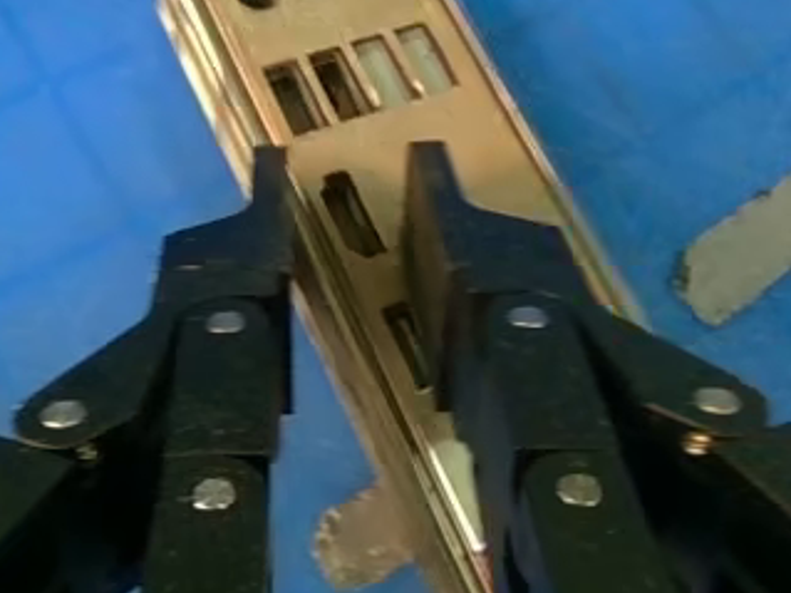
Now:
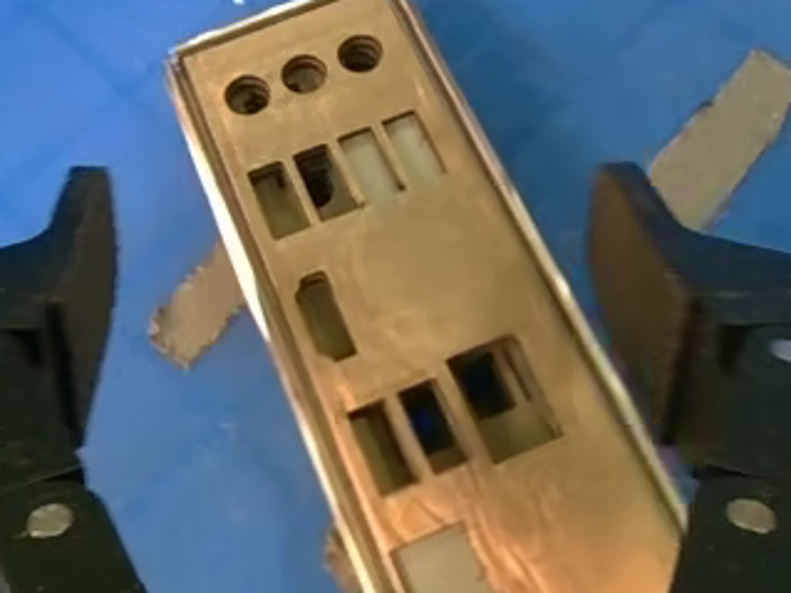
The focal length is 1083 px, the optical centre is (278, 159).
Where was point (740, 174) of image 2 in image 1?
[782, 270]
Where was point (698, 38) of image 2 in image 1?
[768, 126]
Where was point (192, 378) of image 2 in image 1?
hidden
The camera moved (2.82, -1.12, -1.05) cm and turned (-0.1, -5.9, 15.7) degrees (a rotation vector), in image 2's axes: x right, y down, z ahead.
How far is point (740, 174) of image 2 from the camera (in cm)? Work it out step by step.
In image 1: (782, 270)
Lens distortion: small
With the camera's turn undone = (782, 270) rotated by (0.1, 5.9, -15.7) degrees = (936, 110)
Disparity in x = 936 - 740 = 196 px
Pixels from centre = 936 - 278 = 658 px
Depth = (focal length * move right - pixels from centre * move ahead) / disparity = (1083 * 2.82 - 658 * (-1.05)) / 196 = (3054.06 - (-690.9)) / 196 = 3744.96 / 196 = 19.1 cm
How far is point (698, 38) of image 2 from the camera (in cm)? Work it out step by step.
In image 1: (768, 126)
Lens distortion: small
With the camera's turn undone = (768, 126) rotated by (0.1, 5.9, -15.7) degrees = (878, -32)
Disparity in x = 878 - 698 = 180 px
Pixels from centre = 878 - 278 = 600 px
Depth = (focal length * move right - pixels from centre * move ahead) / disparity = (1083 * 2.82 - 600 * (-1.05)) / 180 = (3054.06 - (-630)) / 180 = 3684.06 / 180 = 20.5 cm
